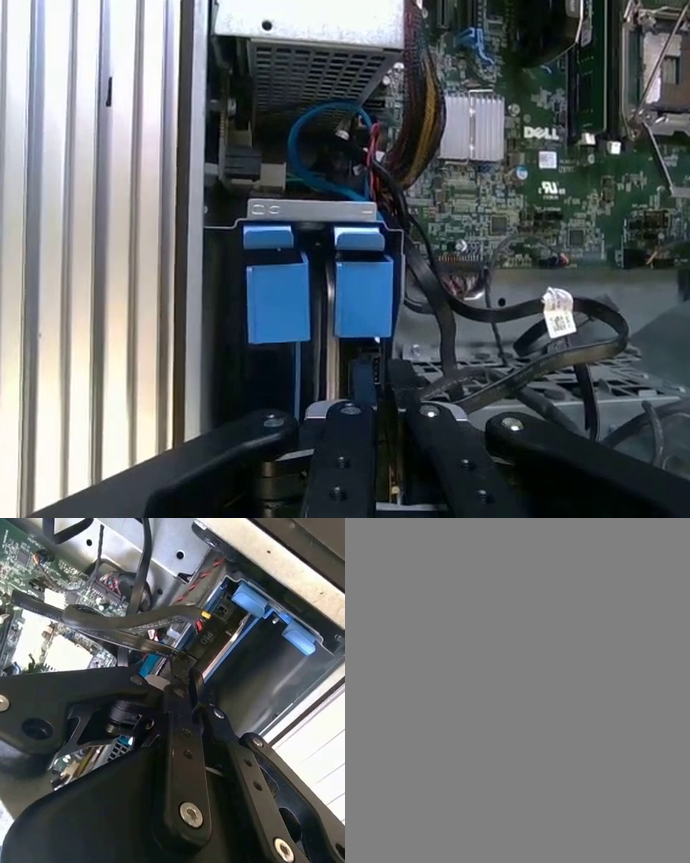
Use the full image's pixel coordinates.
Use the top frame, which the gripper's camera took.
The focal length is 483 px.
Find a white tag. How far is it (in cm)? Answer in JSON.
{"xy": [555, 317], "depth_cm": 20.6}
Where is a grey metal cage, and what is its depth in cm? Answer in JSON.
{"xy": [313, 211], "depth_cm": 16.4}
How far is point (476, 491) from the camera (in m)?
0.08
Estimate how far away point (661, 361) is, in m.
0.28
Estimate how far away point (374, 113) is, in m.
0.30
